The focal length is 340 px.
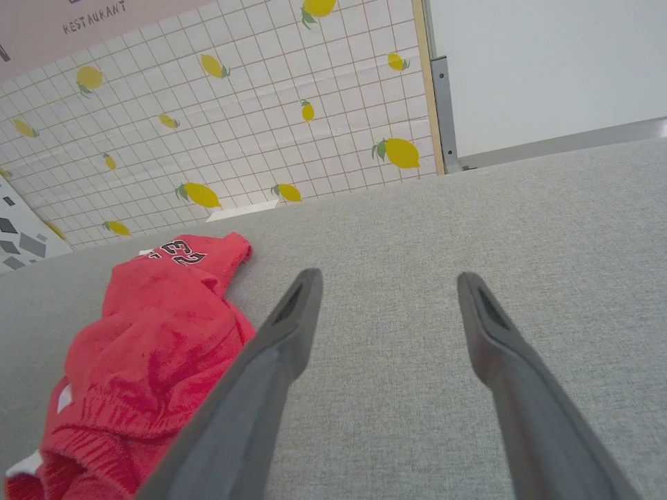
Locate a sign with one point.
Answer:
(94, 18)

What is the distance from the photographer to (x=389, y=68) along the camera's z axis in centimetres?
76.0

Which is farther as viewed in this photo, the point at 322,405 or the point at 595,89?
the point at 595,89

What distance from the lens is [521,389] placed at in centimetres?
6.5

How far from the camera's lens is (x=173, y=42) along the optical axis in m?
0.808

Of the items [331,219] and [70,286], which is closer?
[331,219]

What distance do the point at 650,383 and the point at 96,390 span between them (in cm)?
27.4

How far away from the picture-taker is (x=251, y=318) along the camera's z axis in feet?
0.909

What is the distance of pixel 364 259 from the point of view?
29.2 cm

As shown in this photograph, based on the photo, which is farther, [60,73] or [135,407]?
[60,73]

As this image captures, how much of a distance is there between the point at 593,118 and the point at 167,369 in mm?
1179

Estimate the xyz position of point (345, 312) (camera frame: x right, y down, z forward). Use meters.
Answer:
(0.009, 0.045, 0.251)

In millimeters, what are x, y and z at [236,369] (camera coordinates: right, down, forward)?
(-19, 24, 73)

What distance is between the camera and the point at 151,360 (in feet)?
0.643

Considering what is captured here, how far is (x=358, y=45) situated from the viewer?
2.444 ft

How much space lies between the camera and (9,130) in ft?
3.320

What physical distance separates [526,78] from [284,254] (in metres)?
0.912

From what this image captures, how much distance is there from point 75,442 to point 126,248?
0.374 metres
